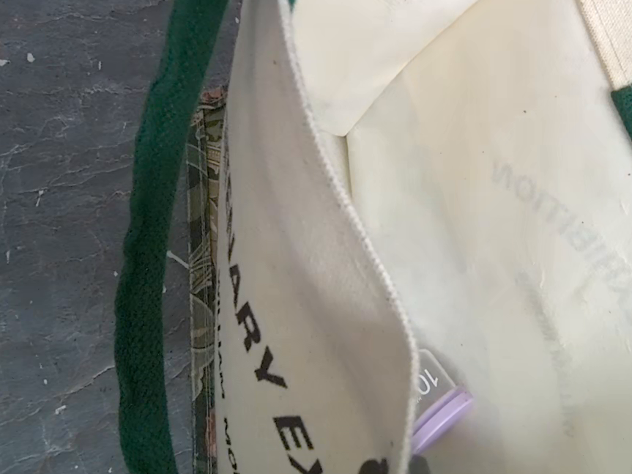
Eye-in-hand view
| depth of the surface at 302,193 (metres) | 0.093 |
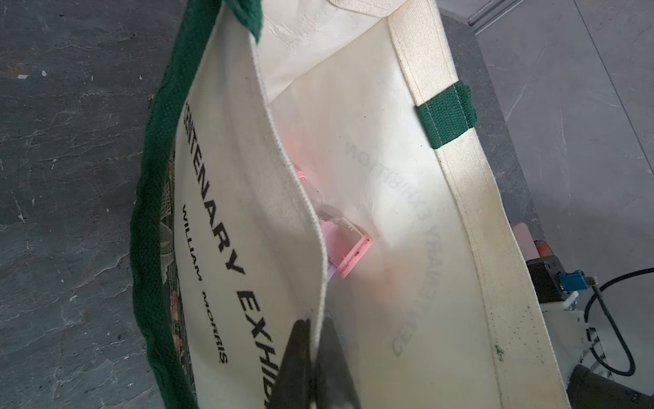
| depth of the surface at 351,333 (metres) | 0.264 |
